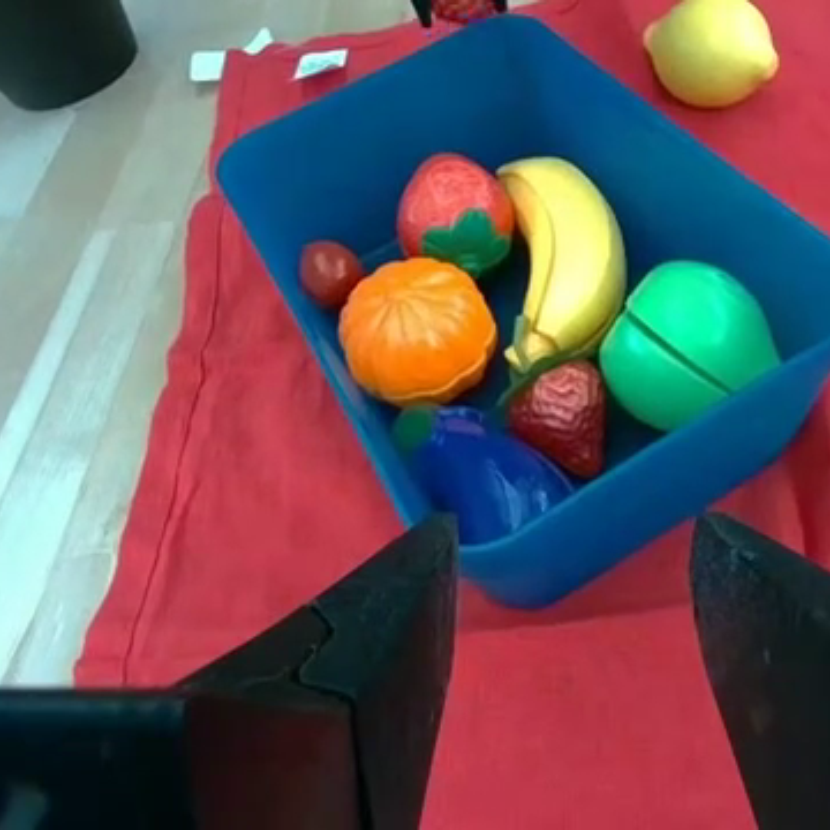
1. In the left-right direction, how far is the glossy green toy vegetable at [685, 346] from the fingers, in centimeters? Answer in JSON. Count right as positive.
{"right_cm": 3.7}
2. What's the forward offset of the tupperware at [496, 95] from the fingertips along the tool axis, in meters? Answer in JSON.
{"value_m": 0.218}
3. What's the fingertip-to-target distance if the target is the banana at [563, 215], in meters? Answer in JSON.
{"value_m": 0.173}
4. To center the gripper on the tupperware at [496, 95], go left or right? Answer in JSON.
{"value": "left"}
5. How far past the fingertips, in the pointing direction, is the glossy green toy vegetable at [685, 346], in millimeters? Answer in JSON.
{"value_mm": 102}
